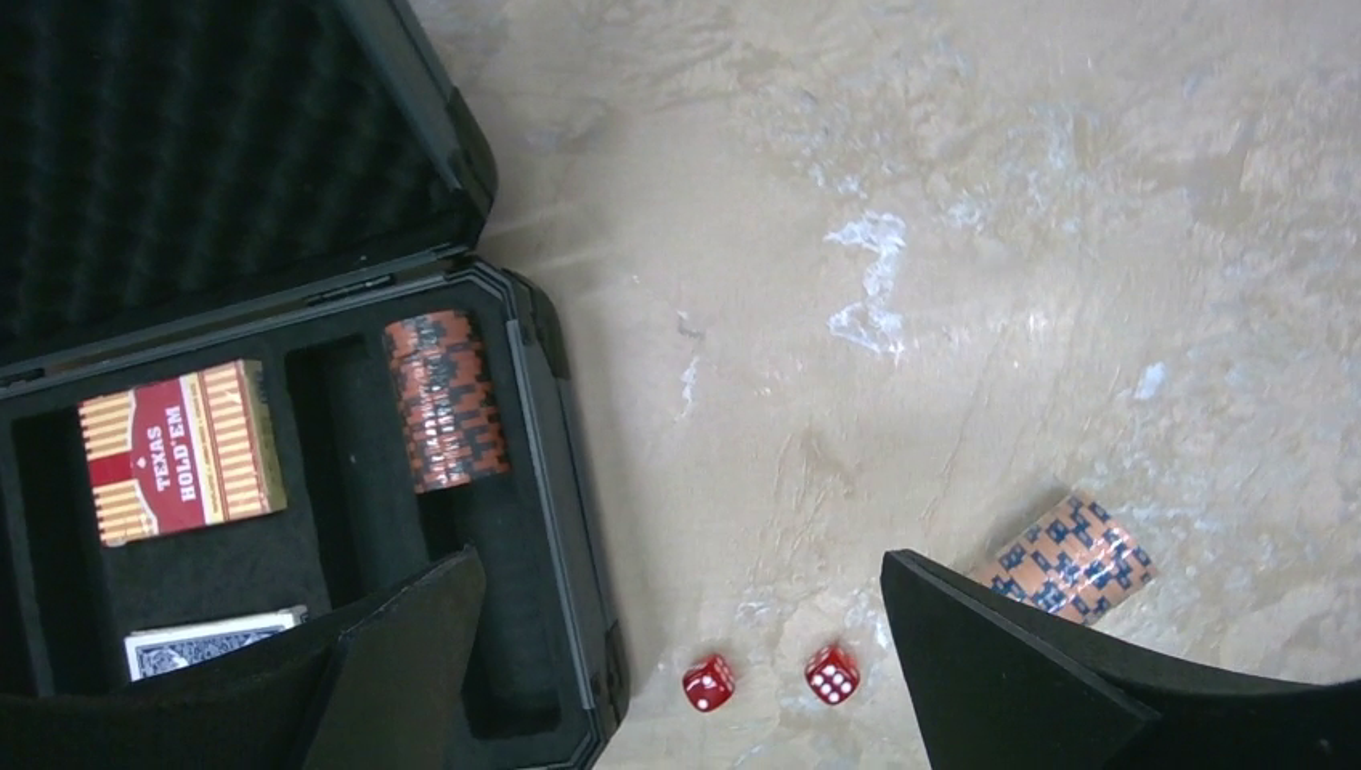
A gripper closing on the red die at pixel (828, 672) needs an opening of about 0.8 inches.
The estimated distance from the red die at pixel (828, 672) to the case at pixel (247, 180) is 12.1 inches.
